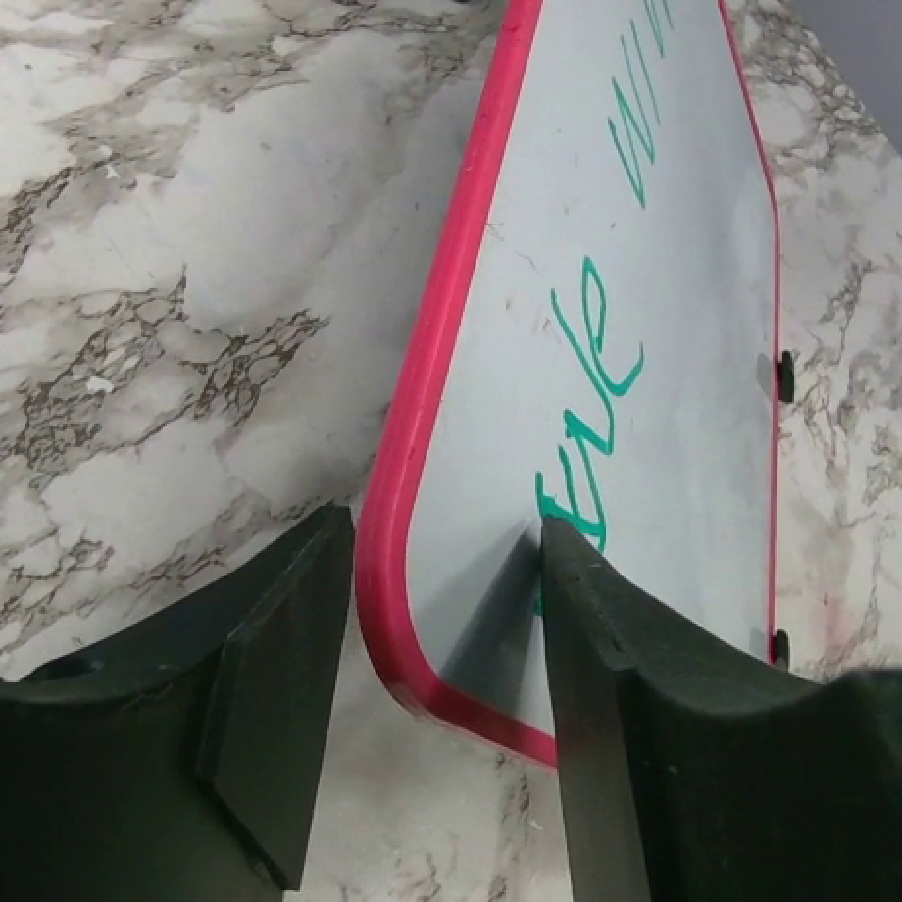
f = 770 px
If I wanted my jaws lined up with the board at x=589, y=373, how far would I slide sideways? In metres, please. right 0.034
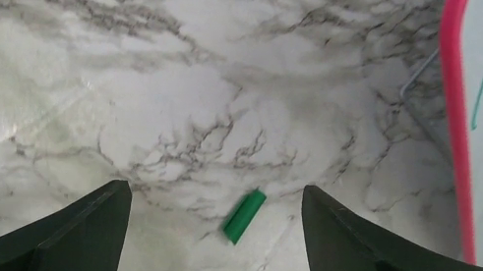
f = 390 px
If I wanted my jaws lined up with the green marker cap at x=241, y=215, how far would I slide sideways? In metres, please. right 0.016
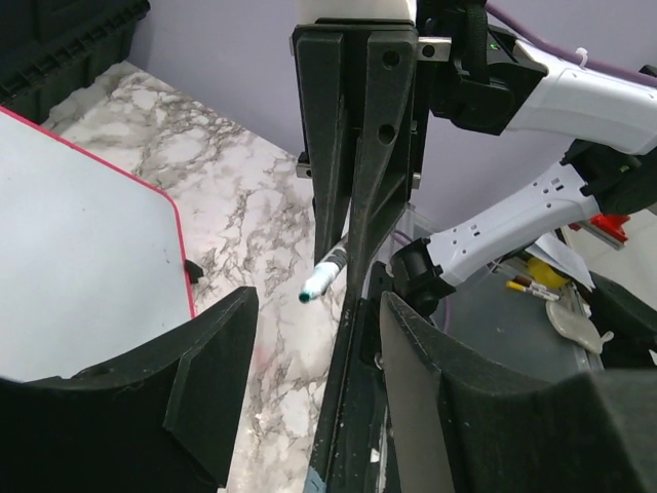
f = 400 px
If I wanted my jaws lined up with the marker at x=324, y=272, how far would I slide sideways? In metres, please. right 0.004
